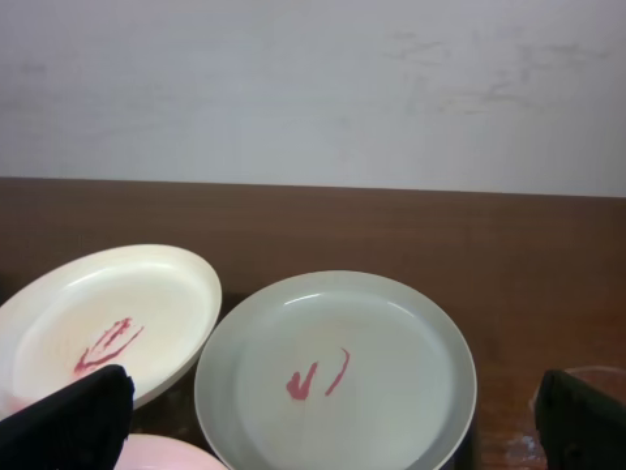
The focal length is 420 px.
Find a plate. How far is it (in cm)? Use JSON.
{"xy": [337, 379], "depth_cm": 30.3}
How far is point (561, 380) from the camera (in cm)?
8.6
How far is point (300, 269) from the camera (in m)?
0.447
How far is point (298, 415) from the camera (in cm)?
28.1
